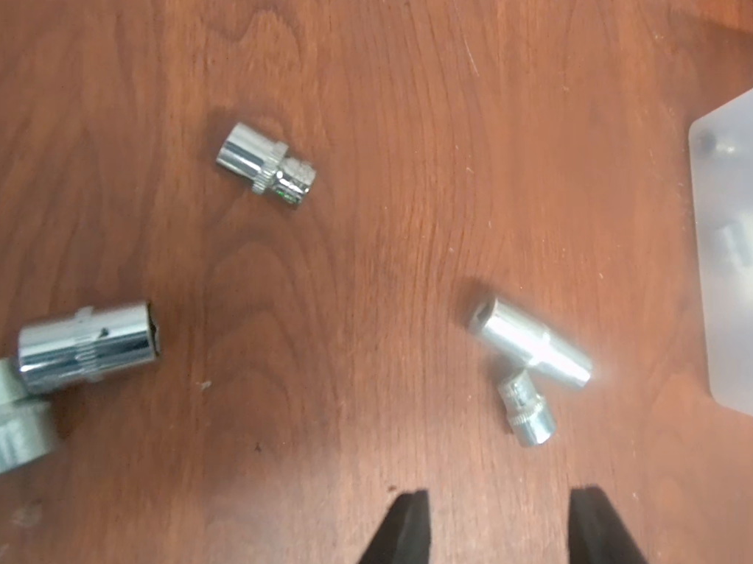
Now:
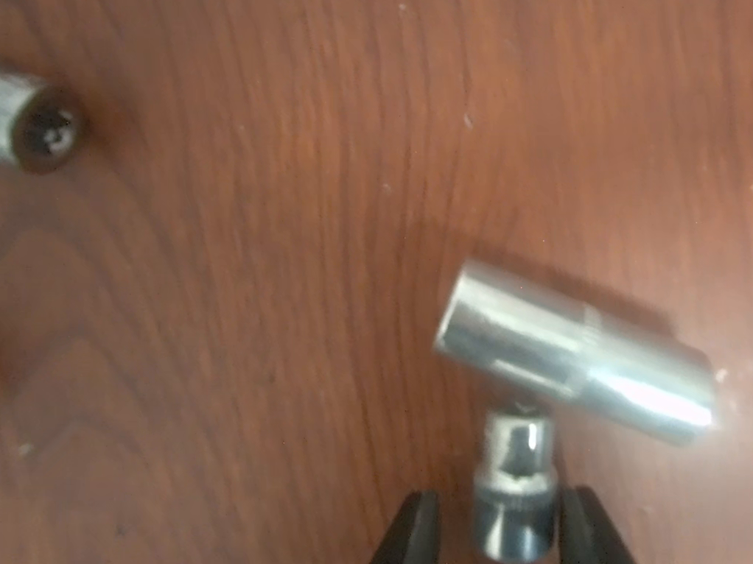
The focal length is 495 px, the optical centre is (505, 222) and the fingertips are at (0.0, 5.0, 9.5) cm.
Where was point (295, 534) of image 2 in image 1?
[372, 452]
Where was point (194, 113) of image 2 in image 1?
[363, 195]
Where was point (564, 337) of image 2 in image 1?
[536, 336]
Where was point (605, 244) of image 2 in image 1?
[543, 292]
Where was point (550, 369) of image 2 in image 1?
[530, 346]
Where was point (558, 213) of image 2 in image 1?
[524, 274]
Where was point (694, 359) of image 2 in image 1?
[581, 350]
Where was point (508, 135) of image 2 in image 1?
[506, 233]
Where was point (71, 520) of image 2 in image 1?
[224, 440]
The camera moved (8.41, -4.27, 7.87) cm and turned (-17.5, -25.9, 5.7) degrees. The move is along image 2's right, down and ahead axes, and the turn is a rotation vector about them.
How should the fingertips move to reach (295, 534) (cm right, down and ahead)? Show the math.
Same point in image 1: (372, 452)
Lens distortion: small
With the camera's turn undone = (372, 452) rotated by (17.5, 25.9, -5.7) degrees = (617, 284)
Disparity in x = 617 - 295 = 322 px
Pixels from centre = 617 - 505 = 112 px
Depth = (focal length × move right - pixels from centre × move ahead) / disparity = (495 × 8.41 - 112 × 7.87) / 322 = (4162.95 - 881.44) / 322 = 3281.51 / 322 = 10.2 cm
Right of the camera ≈ -4.3 cm
Down from the camera ≈ 6.0 cm
From the fingertips = (right, down, depth) - fingertips = (-4.3, 6.0, 10.2) - (0.0, 5.0, 9.5) = (-4.3, 1.0, 0.7) cm
Is that point where the fingertips would close? maybe
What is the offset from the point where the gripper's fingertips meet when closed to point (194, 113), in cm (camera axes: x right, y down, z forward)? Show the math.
Same point in image 1: (363, 195)
Lens distortion: small
With the camera's turn undone = (363, 195) rotated by (17.5, 25.9, -5.7) degrees = (581, 40)
Disparity in x = 581 - 194 = 387 px
Pixels from centre = 581 - 505 = 76 px
Depth = (focal length × move right - pixels from centre × move ahead) / disparity = (495 × 8.41 - 76 × 7.87) / 387 = (4162.95 - 598.12) / 387 = 3564.83 / 387 = 9.2 cm
Right of the camera = (x - centre x) × depth / focal length = (194 - 505) × 9.2 / 495 = -5.8 cm
Down from the camera = (y - centre y) × depth / focal length = (113 - 222) × 9.2 / 495 = -2.0 cm
From the fingertips = (right, down, depth) - fingertips = (-5.8, -2.0, 9.2) - (0.0, 5.0, 9.5) = (-5.8, -7.0, -0.3) cm
Is that point where the fingertips would close? no
